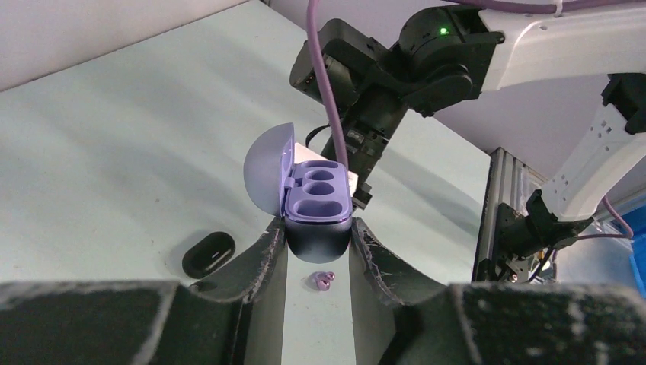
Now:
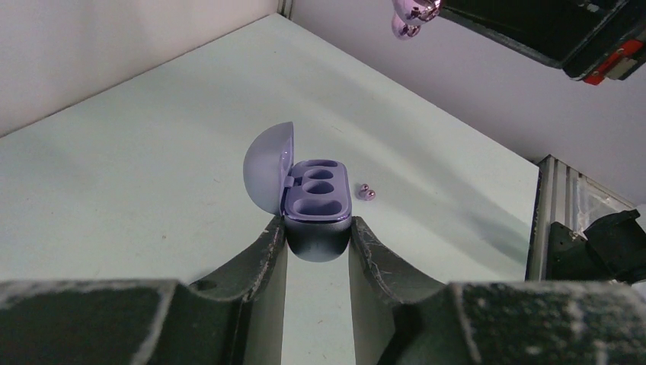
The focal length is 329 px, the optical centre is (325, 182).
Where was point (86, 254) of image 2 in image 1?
[82, 213]
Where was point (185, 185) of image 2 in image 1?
[175, 155]
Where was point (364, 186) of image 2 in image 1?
hidden
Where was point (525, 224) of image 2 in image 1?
[478, 204]
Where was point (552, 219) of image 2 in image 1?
[500, 200]
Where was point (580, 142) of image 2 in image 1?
[525, 136]
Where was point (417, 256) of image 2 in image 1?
[386, 227]
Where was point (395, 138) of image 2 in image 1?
hidden
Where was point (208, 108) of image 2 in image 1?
[194, 84]
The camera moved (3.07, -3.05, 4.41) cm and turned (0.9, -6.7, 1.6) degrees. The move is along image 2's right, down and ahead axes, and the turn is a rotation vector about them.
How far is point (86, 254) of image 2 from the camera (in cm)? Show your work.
Same point in image 1: (82, 213)
Lens distortion: small
Without the rotation = (82, 213) rotated by (-0.9, 6.7, -1.6) degrees = (138, 222)
Parallax in x = 138 - 86 = 52 px
Pixels from centre = 138 - 325 = -187 px
Depth = (focal length × move right - pixels from centre × move ahead) / parallax = (329 × 3.07 - (-187) × 4.41) / 52 = (1010.03 - (-824.67)) / 52 = 1834.7 / 52 = 35.3 cm
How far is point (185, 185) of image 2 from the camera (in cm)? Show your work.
Same point in image 1: (175, 155)
Lens distortion: small
Without the rotation = (175, 155) rotated by (-0.9, 6.7, -1.6) degrees = (219, 165)
Parallax in x = 219 - 185 = 34 px
Pixels from centre = 219 - 325 = -106 px
Depth = (focal length × move right - pixels from centre × move ahead) / parallax = (329 × 3.07 - (-106) × 4.41) / 34 = (1010.03 - (-467.46)) / 34 = 1477.49 / 34 = 43.5 cm
